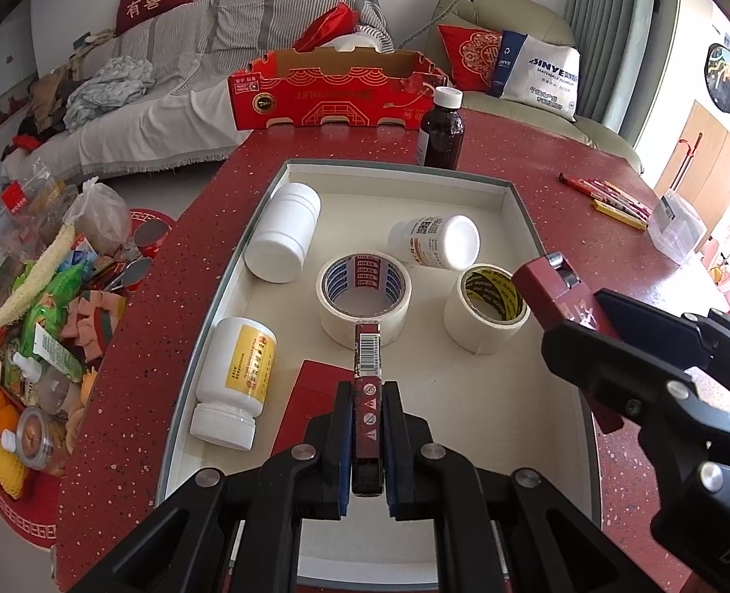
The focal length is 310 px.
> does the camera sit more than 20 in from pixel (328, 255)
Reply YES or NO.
NO
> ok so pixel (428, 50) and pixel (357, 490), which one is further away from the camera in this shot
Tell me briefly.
Pixel (428, 50) is further away.
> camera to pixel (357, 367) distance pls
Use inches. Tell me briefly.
That's 4.4 in.
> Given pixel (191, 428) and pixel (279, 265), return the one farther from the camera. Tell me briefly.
Looks like pixel (279, 265).
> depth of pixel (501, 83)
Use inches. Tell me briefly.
The camera is 34.0 in from pixel (501, 83).
